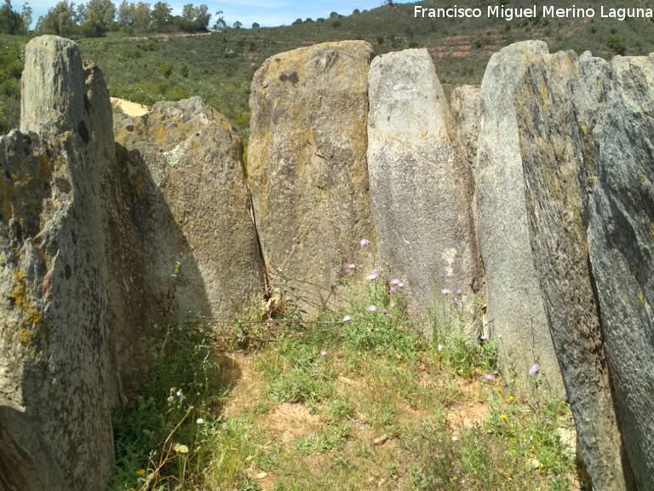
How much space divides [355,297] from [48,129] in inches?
104

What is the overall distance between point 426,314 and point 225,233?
1.64 m

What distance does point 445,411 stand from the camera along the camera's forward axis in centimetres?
403

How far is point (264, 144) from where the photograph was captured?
5170 mm

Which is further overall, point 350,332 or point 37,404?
point 350,332

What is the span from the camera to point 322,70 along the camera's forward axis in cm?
515

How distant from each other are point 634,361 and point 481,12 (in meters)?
34.1

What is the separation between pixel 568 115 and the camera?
298cm

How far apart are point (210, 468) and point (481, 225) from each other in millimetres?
2392

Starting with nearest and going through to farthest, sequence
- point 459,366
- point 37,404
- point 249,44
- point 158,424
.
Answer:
point 37,404 < point 158,424 < point 459,366 < point 249,44

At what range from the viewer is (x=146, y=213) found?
4.82m

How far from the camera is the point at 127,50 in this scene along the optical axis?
37692mm

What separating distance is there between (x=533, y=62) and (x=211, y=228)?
2665mm

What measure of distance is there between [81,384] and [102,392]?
0.29 metres

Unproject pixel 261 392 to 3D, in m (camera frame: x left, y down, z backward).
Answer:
(0.45, 1.00, -4.39)

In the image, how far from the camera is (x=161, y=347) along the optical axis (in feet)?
14.8

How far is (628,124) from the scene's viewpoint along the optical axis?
2.36m

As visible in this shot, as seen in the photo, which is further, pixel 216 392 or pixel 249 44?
pixel 249 44

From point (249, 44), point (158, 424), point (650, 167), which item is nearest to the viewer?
point (650, 167)

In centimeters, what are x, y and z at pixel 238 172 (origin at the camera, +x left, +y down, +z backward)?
(69, -57, -504)

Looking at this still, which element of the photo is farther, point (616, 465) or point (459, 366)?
point (459, 366)

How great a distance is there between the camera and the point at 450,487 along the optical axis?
10.8 feet

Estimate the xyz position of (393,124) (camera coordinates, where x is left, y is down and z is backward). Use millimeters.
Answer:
(-496, -902, -4827)
